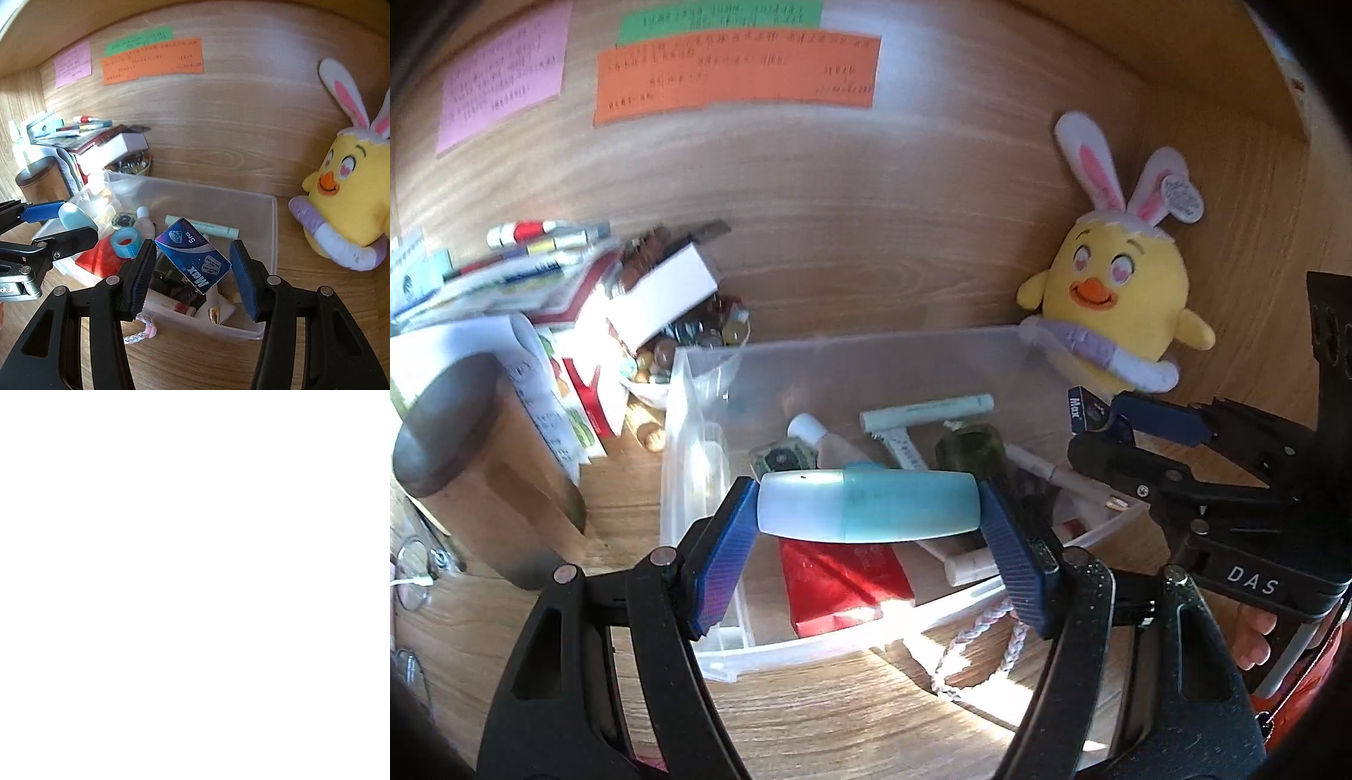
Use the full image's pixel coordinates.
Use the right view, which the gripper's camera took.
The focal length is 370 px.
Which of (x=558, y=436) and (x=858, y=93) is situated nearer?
(x=558, y=436)

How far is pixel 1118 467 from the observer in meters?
0.117

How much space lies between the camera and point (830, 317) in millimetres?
332

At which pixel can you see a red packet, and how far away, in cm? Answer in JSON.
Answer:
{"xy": [841, 575], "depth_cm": 15.3}

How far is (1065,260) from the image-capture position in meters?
0.306

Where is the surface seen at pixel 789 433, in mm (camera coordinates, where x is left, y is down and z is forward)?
(52, 29, 232)

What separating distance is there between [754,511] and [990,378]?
0.221m

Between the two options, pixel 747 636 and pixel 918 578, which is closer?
pixel 747 636

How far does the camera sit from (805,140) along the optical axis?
225 mm

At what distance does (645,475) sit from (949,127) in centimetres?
35.1

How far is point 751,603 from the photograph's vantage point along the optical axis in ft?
0.521

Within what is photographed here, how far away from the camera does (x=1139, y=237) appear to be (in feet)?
0.791

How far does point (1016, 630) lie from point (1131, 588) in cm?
13.0

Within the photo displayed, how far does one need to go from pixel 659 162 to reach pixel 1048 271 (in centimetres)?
38.5

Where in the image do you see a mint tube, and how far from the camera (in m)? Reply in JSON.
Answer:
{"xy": [924, 408], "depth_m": 0.263}

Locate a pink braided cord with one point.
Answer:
[979, 647]

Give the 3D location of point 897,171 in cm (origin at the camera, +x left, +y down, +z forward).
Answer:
(-2.3, -17.6, 26.2)

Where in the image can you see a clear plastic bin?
(679,420)

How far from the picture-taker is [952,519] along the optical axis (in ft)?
0.357

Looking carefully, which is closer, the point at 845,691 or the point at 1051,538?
the point at 1051,538

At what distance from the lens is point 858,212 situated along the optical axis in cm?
27.7

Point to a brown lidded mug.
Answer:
(467, 456)
